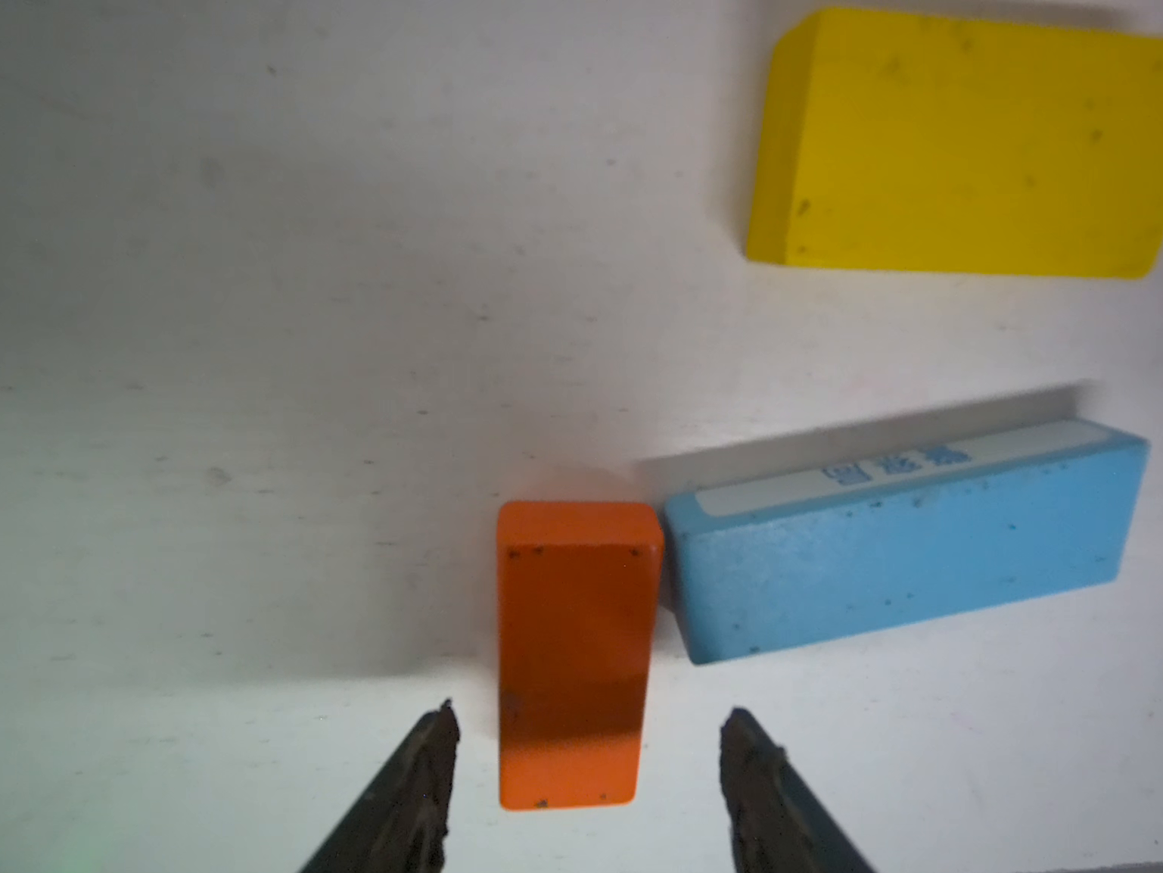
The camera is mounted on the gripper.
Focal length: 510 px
teleop here, will the small orange rectangular block at column 572, row 654 fit between the pads at 60 mm open?
(a) No
(b) Yes
b
Need the small orange rectangular block at column 572, row 654's length.
(a) 61 mm
(b) 31 mm
a
Straight-line distance, the small orange rectangular block at column 572, row 654 to the light blue block at column 895, row 550?
(a) 107 mm
(b) 63 mm
b
Depth of the small orange rectangular block at column 572, row 654 from the viewer?
(a) 147 mm
(b) 94 mm
(c) 60 mm
b
